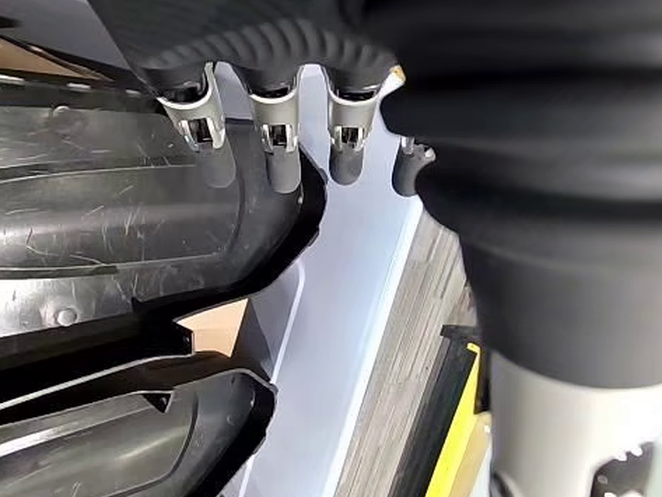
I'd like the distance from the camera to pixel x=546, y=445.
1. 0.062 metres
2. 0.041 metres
1
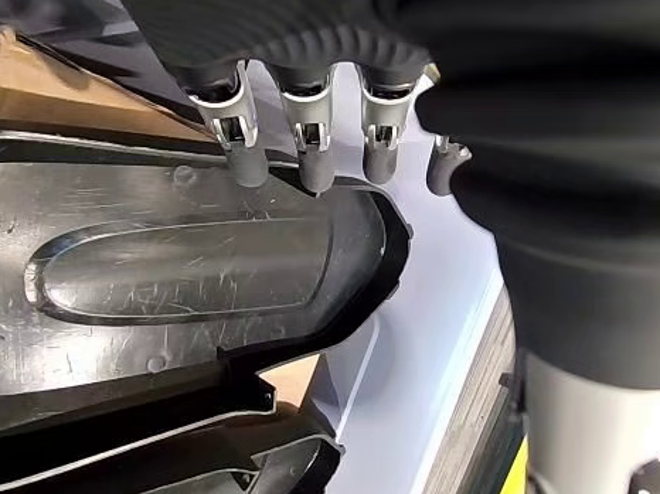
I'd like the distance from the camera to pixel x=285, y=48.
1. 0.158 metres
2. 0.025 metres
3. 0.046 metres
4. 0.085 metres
4
